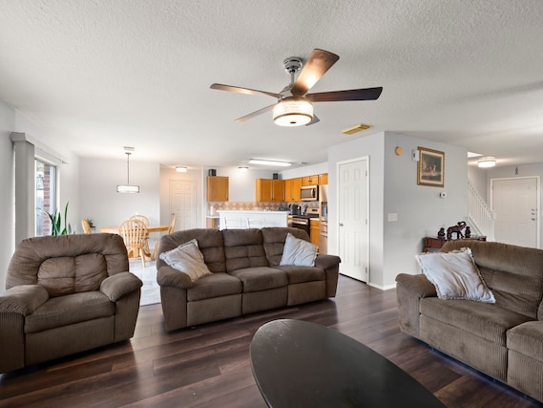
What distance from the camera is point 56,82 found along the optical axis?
90.2 inches

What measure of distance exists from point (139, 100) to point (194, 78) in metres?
0.86

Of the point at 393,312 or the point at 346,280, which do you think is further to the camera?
the point at 346,280

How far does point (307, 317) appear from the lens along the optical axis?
303cm

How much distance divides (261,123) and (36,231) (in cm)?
389

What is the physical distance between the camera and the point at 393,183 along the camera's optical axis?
13.7 feet

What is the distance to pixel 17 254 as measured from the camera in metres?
2.27

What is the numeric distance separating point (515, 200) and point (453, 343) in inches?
298

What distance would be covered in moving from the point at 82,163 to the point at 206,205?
3.34 m

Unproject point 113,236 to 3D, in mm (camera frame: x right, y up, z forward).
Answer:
(-1766, -360, 2758)

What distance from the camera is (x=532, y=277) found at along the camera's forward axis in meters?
2.29

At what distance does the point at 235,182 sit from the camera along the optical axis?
8121 millimetres

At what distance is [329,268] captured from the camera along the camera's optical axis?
11.6 feet

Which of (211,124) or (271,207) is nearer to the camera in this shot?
(211,124)

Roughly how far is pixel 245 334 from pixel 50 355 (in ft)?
5.35

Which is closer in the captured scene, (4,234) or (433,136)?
(4,234)

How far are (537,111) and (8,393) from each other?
577cm

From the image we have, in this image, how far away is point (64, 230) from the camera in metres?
3.71

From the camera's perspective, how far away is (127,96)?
260cm

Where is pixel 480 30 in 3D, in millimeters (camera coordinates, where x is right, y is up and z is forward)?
(1349, 1127, 1736)

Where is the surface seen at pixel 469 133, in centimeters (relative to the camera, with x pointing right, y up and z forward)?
(308, 110, 416)

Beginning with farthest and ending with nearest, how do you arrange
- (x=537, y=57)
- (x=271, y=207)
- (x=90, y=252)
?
(x=271, y=207) → (x=90, y=252) → (x=537, y=57)

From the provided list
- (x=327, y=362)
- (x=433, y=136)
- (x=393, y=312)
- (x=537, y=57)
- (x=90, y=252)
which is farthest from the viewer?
(x=433, y=136)
